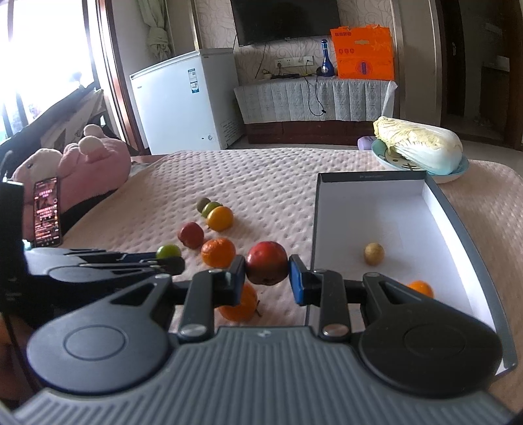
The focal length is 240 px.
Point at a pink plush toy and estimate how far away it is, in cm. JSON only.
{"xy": [95, 165], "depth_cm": 45.0}
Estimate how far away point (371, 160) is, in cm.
45.2
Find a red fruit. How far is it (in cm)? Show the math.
Pixel: (265, 260)
Opposite edges: (266, 241), (266, 285)
Span in the image = 285 - 241 = 44 px
Physical span ~ 2.6 cm
Depth = focal length * physical span / span in the image = 240 * 2.6 / 44 = 14.2 cm
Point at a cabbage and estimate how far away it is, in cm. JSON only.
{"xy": [434, 148], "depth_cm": 33.1}
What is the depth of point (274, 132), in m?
1.887
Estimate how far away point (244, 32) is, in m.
1.783
